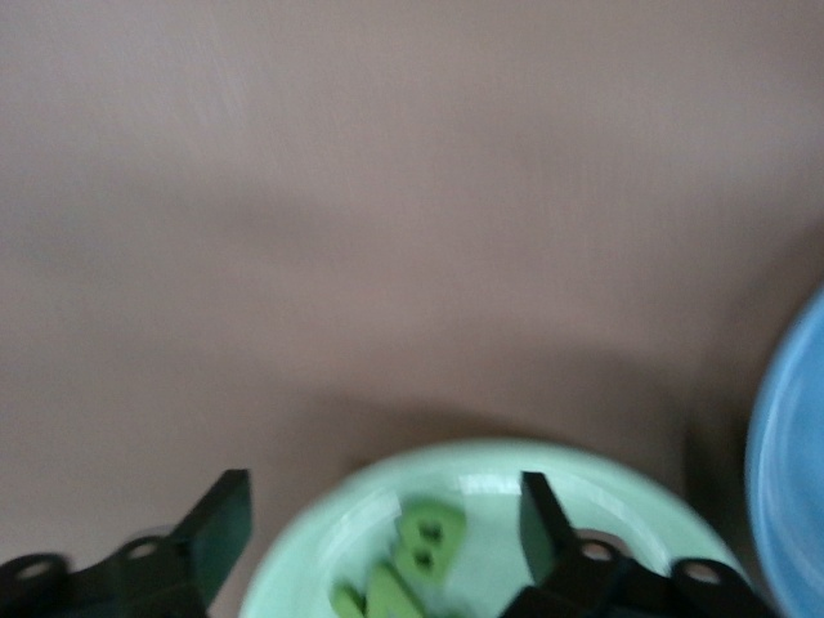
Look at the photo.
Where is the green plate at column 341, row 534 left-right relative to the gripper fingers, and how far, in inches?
0.7 in left
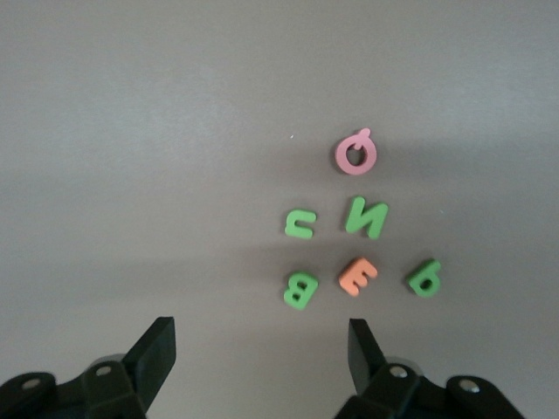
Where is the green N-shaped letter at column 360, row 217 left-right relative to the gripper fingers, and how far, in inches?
3.0 in right
